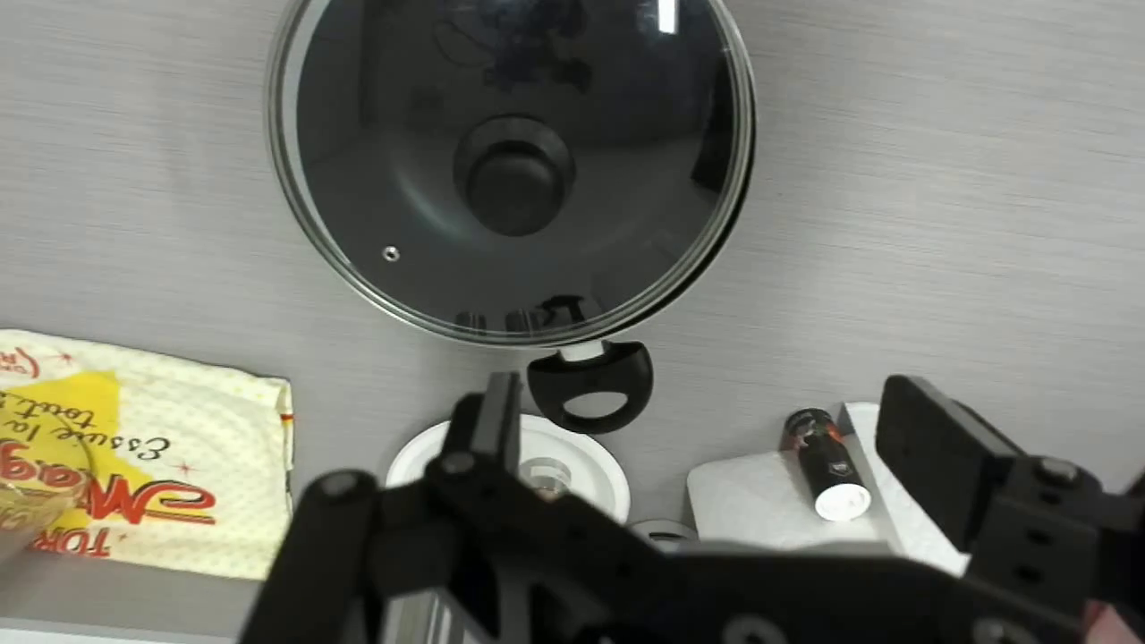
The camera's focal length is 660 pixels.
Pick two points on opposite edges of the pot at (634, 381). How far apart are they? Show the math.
Actual span ≈ 23.5 cm
Edges: (296, 216), (735, 216)
Apparent span = 735 − 296 = 439 px
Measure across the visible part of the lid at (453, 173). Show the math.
Actual span ≈ 24.5 cm
Edges: (276, 173), (750, 173)
Apparent span = 750 − 276 = 474 px
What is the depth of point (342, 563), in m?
0.09
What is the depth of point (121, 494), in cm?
61.9
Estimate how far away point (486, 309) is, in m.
0.43
